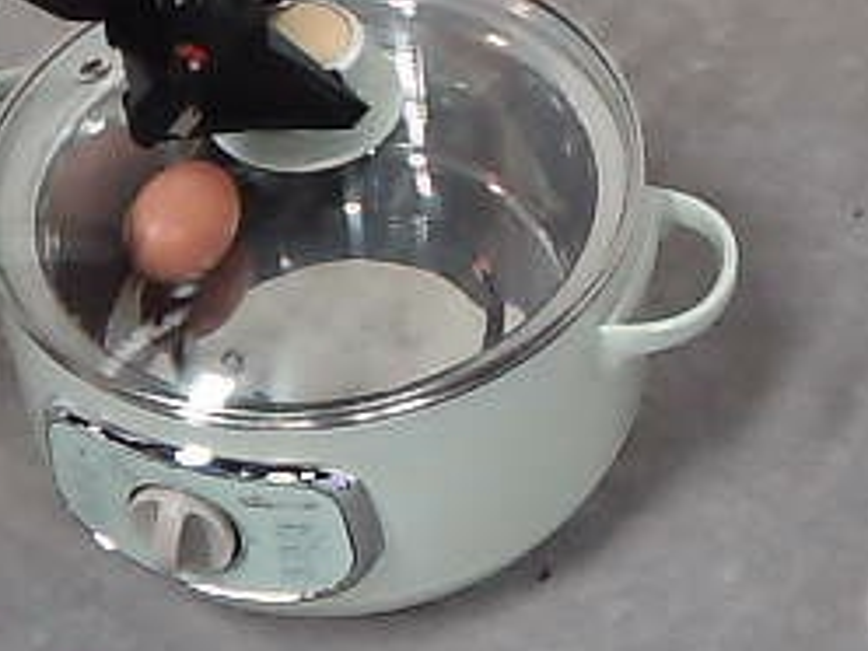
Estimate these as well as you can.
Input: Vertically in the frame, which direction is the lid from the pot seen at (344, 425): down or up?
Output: up
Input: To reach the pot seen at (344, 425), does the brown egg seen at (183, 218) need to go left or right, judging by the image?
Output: right
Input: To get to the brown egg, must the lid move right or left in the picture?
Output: left
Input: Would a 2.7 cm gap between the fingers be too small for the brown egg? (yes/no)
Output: yes
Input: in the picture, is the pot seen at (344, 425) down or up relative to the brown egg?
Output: down
